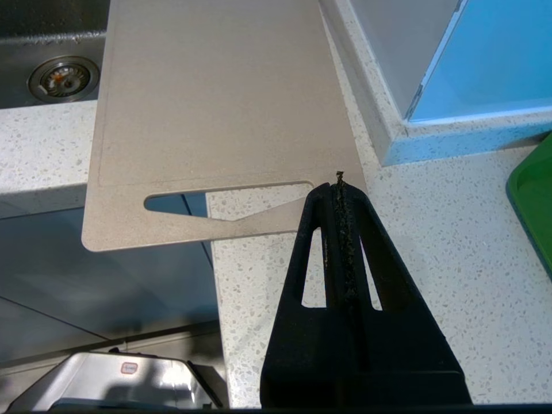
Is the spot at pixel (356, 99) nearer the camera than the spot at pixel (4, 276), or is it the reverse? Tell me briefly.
I'd say the spot at pixel (356, 99).
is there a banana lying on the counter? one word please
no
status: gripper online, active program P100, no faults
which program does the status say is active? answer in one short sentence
the active program is P100.
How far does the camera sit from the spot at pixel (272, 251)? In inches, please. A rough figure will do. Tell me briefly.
I'd estimate 12 inches.
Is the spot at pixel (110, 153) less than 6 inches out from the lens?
no
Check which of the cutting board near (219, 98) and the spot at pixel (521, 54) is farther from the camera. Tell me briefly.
The cutting board near (219, 98) sits farther back.
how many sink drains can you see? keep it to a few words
just one drain
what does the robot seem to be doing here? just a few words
handling a cutting board
